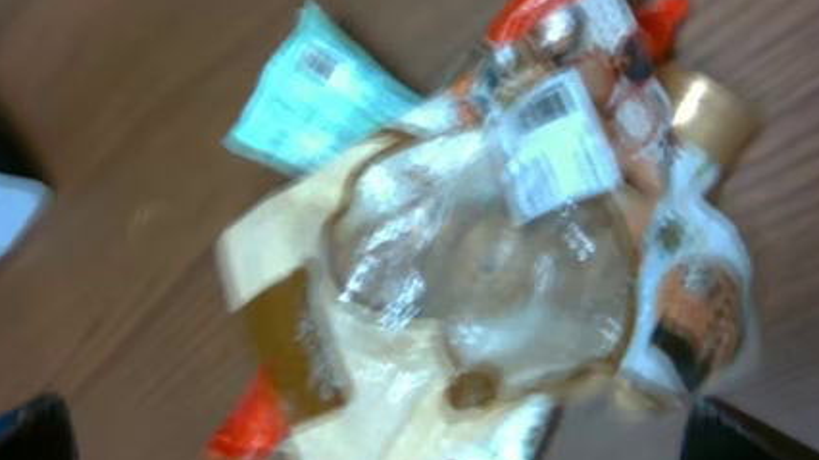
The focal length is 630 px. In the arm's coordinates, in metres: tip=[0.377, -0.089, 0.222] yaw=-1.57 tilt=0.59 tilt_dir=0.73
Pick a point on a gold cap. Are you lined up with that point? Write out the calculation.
Gold cap: pixel (716, 122)
Going straight down, the gripper lands at: (546, 292)
Gap right in the image ~ 0.061 m
Gap up in the image ~ 0.069 m
Image right, in the arm's axes = (cos(yaw), sin(yaw)) = (cos(-1.57), sin(-1.57)) = (0.001, -1.000)
Image up, in the arm's axes = (-sin(yaw), cos(yaw)) = (1.000, 0.001)
Move = gap right * image right + gap up * image up = 0.061 * (0.001, -1.000) + 0.069 * (1.000, 0.001) = (0.069, -0.061) m
Goal = tip + move = (0.377, -0.089) + (0.069, -0.061) = (0.446, -0.150) m
Distance to move = sqrt(0.069**2 + (-0.061)**2) = 0.092 m
Lined up (within 0.02 m)? 0.092 >= 0.02, so no
